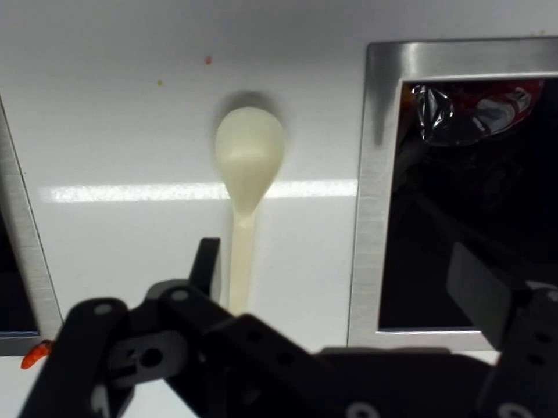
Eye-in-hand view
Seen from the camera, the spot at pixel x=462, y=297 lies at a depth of 15.6 centimeters.
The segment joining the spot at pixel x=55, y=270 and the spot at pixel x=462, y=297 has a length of 21.8 centimeters.
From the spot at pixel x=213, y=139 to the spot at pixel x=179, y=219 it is 5.0 centimeters.
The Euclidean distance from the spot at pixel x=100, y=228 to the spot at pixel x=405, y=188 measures 46.6 centimeters.
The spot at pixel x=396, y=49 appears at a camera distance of 20.1 centimeters.
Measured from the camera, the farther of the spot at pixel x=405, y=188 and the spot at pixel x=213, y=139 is the spot at pixel x=405, y=188.
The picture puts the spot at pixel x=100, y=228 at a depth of 23.6 centimeters.
